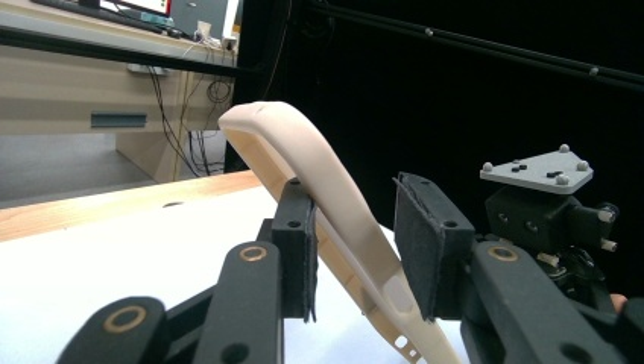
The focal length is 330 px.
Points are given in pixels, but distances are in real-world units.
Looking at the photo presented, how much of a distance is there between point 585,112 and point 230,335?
3.958ft

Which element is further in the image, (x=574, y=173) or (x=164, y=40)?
(x=164, y=40)

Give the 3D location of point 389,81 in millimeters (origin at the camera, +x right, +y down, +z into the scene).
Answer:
(262, -397, 1300)

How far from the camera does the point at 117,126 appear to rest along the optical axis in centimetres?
139.1

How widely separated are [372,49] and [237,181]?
94.4cm

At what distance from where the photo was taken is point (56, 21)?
106.7cm

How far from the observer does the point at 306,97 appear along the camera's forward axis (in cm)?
155.5

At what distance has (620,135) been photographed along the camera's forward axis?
0.916m

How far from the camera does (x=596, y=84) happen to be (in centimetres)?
91.9

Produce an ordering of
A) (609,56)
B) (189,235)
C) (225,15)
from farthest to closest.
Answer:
(225,15) > (609,56) > (189,235)

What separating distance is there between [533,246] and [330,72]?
139.2cm

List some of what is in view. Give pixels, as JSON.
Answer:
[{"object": "case", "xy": [319, 213]}]

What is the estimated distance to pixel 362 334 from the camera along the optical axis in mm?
340

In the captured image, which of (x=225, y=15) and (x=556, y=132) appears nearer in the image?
(x=556, y=132)

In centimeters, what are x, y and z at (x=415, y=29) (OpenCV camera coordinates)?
(32.6, -53.8, 116.1)

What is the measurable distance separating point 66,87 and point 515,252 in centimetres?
151.6

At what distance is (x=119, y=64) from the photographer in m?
1.266

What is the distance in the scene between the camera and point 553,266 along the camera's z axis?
0.191 metres
